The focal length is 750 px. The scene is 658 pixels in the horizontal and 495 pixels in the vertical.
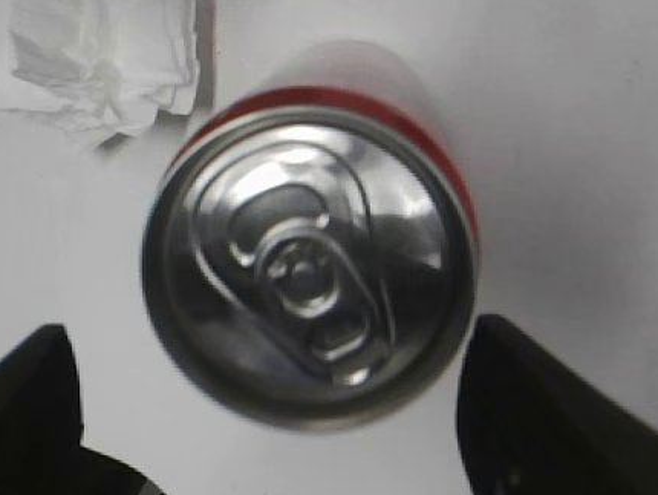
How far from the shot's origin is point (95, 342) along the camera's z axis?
28.4 centimetres

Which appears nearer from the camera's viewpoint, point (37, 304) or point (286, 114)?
point (286, 114)

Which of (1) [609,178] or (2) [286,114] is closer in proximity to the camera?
(2) [286,114]

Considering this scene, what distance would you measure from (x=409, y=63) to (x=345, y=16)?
2.6 cm

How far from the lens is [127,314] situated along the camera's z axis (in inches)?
11.01

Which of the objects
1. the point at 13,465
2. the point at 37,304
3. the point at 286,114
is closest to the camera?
the point at 13,465

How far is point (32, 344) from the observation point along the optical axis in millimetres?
107

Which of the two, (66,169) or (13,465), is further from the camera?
(66,169)

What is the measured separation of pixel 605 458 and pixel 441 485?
21.4 cm

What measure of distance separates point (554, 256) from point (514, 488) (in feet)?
0.539

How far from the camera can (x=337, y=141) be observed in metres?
0.113

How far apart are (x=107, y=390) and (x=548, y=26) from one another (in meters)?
0.204

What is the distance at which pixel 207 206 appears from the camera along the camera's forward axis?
115 millimetres

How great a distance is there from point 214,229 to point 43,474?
4.3 cm

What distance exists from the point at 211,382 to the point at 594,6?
6.87 inches

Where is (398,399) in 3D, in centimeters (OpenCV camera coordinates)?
(1.1, 2.5, 12.7)

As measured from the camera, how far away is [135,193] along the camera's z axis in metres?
0.266

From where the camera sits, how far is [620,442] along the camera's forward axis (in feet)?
0.284

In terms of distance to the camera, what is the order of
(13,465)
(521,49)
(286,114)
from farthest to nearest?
1. (521,49)
2. (286,114)
3. (13,465)

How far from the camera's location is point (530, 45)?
0.781 feet

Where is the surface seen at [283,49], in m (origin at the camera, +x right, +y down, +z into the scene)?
(-0.015, -0.065, 0.246)

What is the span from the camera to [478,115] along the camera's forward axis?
0.246m

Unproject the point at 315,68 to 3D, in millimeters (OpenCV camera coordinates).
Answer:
(-4, -59, 244)
